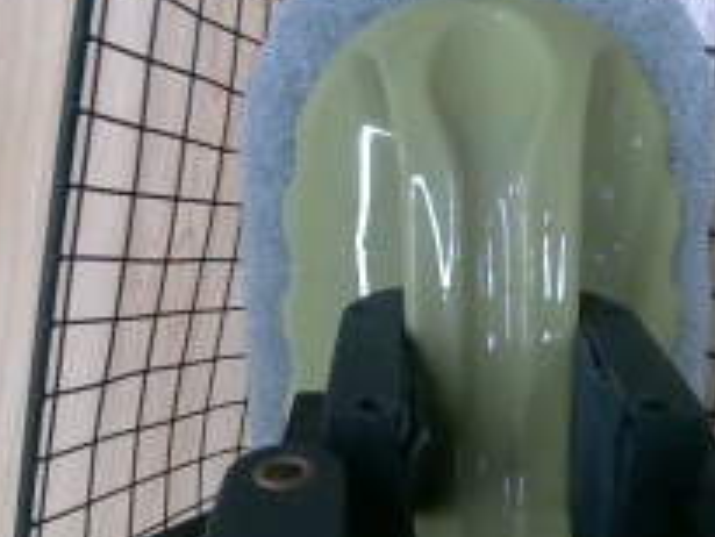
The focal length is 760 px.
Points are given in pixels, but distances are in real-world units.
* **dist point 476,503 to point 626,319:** 2.9 centimeters
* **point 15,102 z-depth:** 25.7 centimeters
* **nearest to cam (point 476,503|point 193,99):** point 476,503
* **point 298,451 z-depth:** 7.4 centimeters
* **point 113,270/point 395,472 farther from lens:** point 113,270
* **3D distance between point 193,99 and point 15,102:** 7.4 centimeters
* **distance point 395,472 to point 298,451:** 1.0 centimeters
